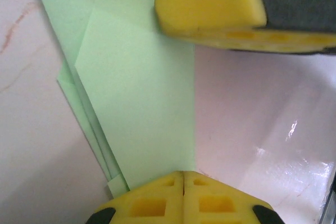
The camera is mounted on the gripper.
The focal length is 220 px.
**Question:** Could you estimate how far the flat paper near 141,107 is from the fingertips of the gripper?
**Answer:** 1.5 in

